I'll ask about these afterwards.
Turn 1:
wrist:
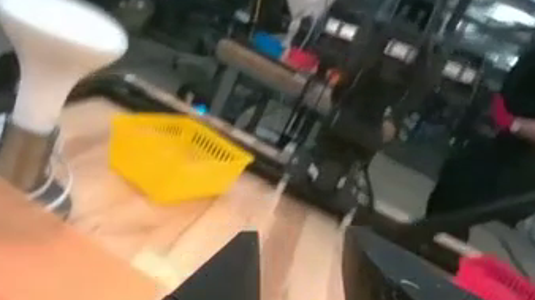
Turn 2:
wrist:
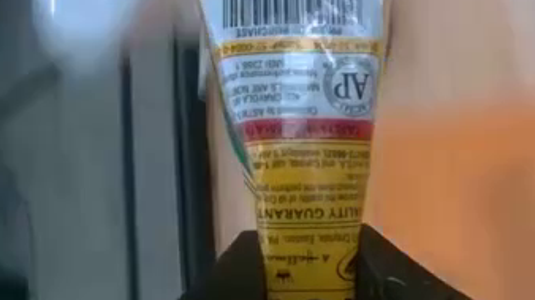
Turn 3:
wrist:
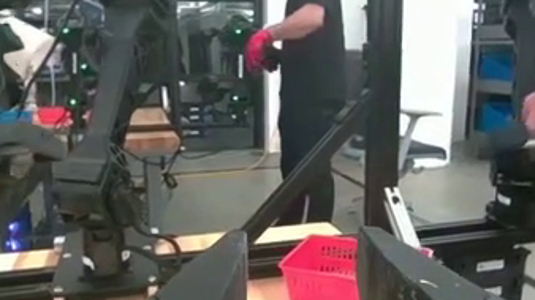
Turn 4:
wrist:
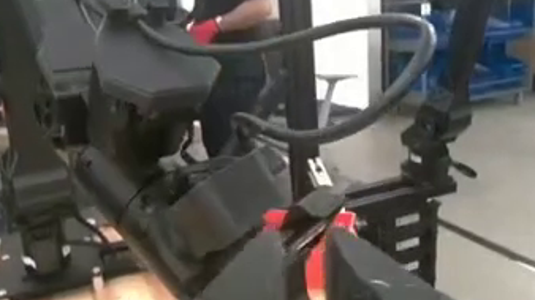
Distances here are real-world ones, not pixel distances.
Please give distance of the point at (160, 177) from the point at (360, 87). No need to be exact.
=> 355 centimetres
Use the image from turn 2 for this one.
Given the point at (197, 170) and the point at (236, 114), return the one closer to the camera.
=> the point at (236, 114)
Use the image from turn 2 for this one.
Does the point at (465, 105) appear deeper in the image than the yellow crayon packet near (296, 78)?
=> yep
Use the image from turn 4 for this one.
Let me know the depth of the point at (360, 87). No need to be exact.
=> 374 centimetres
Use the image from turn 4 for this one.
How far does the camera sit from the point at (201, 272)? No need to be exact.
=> 27 centimetres
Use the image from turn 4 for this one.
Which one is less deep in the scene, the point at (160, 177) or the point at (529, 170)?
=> the point at (160, 177)
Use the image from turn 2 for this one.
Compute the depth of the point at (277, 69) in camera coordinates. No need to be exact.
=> 8 centimetres
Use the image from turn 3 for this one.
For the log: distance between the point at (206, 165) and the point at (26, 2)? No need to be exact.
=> 400 centimetres
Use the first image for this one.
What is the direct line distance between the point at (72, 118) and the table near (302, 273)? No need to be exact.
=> 35 centimetres
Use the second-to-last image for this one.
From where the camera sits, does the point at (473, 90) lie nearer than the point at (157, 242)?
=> nope
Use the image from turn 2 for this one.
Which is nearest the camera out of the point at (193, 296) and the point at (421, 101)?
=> the point at (193, 296)
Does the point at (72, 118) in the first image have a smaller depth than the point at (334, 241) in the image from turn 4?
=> nope
